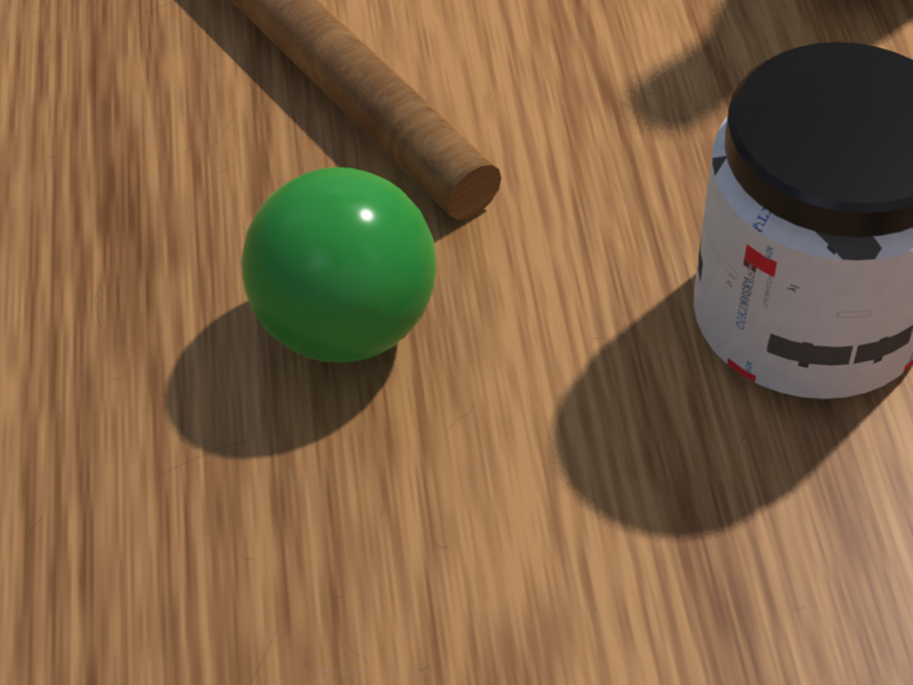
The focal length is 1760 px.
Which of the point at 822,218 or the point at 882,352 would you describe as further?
the point at 882,352

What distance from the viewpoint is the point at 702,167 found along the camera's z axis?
0.677 metres

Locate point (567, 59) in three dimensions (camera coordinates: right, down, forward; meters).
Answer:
(0.045, -0.115, 0.716)

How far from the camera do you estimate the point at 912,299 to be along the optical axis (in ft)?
1.865

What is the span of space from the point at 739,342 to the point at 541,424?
0.072 meters

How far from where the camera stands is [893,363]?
594mm

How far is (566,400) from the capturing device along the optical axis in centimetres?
60.8

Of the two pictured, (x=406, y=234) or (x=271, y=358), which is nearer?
(x=406, y=234)

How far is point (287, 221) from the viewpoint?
57.8 centimetres

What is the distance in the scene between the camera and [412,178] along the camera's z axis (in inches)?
26.15

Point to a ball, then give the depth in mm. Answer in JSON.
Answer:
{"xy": [338, 265], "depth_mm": 571}

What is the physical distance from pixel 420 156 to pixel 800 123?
158 millimetres

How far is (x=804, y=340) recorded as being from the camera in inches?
22.72

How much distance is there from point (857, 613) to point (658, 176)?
19.8cm

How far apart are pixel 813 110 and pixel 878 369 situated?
94mm

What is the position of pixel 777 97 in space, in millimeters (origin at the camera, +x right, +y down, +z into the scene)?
(102, -78, 561)

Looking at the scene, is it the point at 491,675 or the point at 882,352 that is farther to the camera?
the point at 882,352

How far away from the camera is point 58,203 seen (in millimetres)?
671
